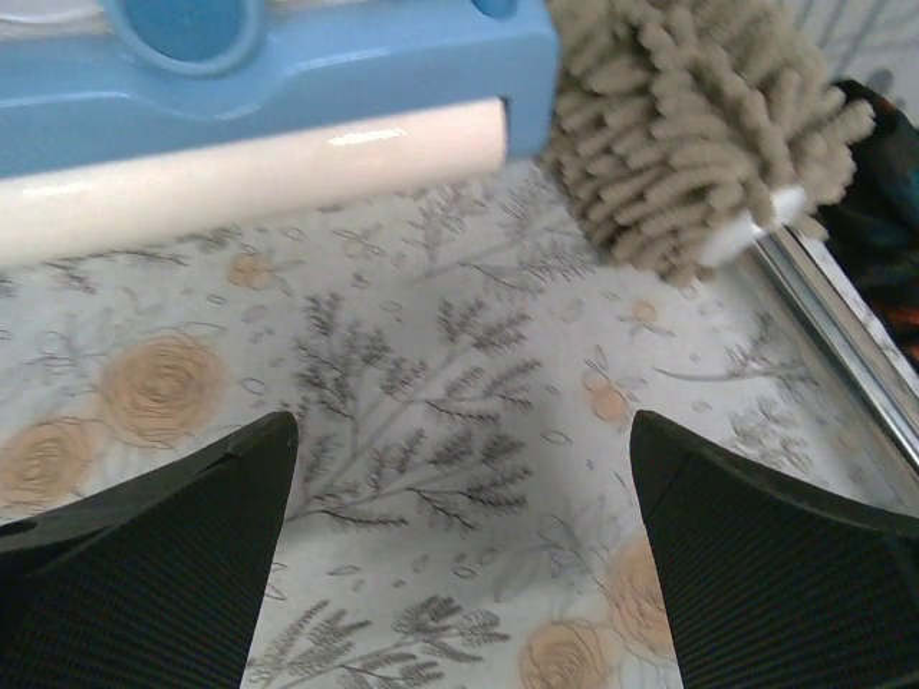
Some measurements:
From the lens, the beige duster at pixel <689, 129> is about 0.181 meters away.
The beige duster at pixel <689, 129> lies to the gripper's right.
